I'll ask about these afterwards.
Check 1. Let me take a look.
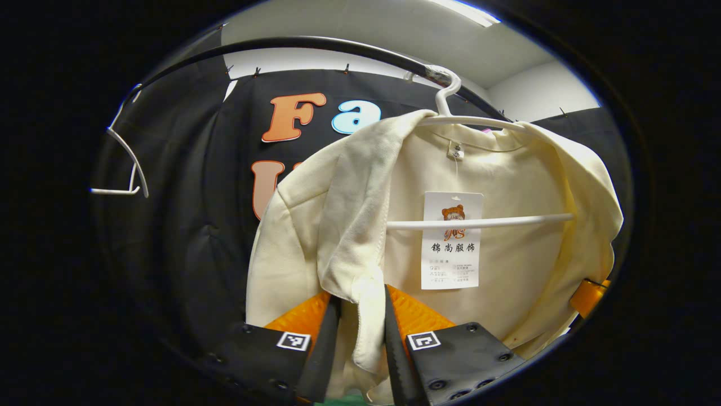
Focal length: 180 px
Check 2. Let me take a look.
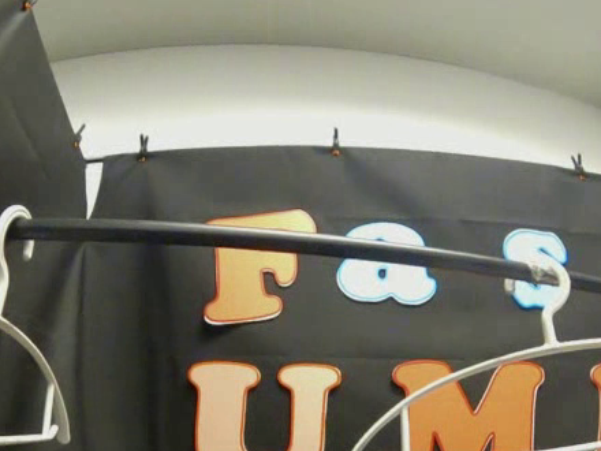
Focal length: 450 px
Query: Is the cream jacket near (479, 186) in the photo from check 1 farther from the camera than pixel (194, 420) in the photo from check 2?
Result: No.
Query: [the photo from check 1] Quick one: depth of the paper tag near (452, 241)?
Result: Approx. 12.5 cm.
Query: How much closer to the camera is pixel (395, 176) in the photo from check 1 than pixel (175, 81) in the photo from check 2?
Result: 235.4 cm.
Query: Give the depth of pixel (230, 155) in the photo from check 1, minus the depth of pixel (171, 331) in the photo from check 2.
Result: -28.6 cm.
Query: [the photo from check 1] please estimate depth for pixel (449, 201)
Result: Approx. 13.0 cm.
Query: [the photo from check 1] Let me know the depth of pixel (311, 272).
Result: Approx. 16.1 cm.
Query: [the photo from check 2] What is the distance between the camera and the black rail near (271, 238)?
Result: Approx. 32.4 cm.
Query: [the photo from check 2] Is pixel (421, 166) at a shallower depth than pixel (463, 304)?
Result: No.
